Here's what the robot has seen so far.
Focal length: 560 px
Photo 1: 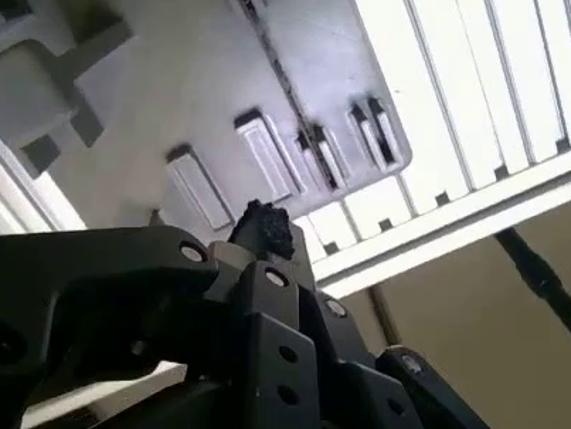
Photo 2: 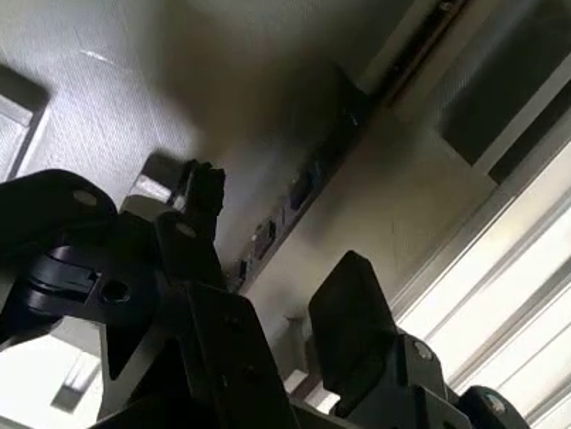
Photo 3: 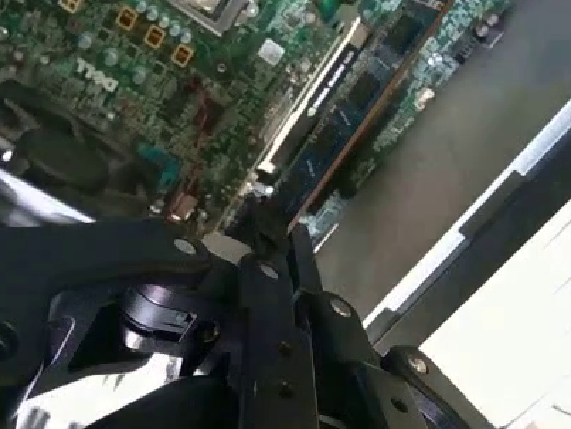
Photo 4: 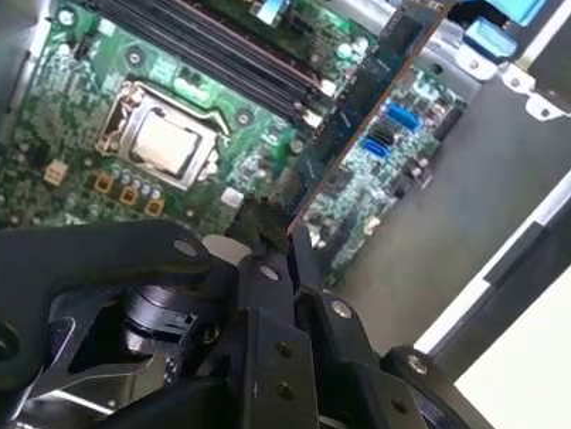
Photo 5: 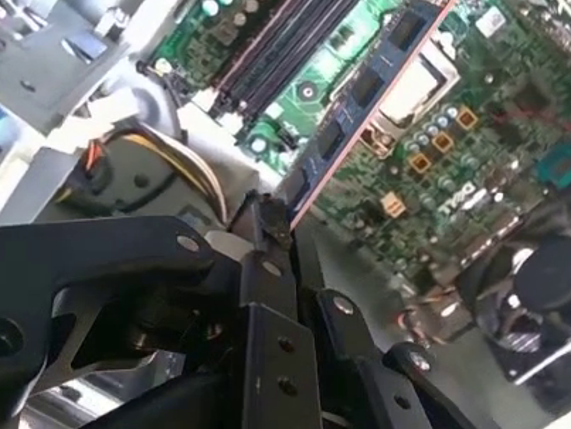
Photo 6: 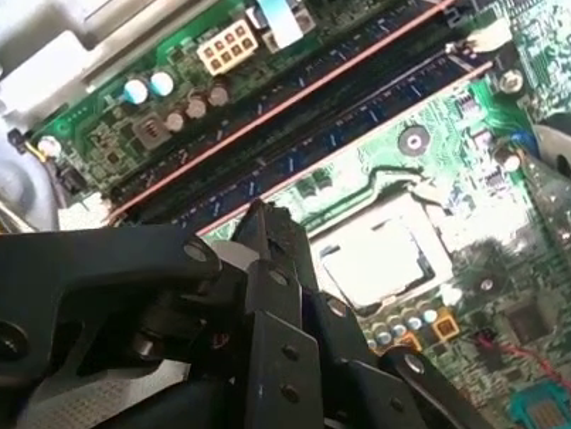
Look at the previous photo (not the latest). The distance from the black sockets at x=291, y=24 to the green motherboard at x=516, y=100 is 14.3 cm.
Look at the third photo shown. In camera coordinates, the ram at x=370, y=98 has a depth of 14.9 cm.
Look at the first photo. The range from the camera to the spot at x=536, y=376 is 149.1 cm.
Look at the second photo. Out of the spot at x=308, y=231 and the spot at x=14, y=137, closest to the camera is the spot at x=14, y=137.
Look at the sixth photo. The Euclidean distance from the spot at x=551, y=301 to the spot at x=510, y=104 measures 9.5 cm.
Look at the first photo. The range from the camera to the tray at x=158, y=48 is 31.7 cm.
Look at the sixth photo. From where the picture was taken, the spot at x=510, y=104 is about 21.5 cm away.
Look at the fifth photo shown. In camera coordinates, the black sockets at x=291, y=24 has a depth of 31.5 cm.
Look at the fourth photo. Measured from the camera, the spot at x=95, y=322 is 10.0 cm away.
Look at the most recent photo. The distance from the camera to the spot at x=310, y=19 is 19.0 cm.
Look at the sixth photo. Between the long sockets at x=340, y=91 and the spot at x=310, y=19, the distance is 2.9 cm.
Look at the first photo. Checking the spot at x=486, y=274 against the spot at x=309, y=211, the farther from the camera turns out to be the spot at x=486, y=274.
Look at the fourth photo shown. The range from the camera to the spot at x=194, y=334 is 11.0 cm.
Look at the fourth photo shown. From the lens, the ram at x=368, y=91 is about 14.9 cm away.
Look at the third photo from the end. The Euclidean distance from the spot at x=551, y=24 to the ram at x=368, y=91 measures 10.4 cm.
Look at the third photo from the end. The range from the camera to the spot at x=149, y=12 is 32.5 cm.
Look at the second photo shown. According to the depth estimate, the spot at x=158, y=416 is 7.4 cm from the camera.
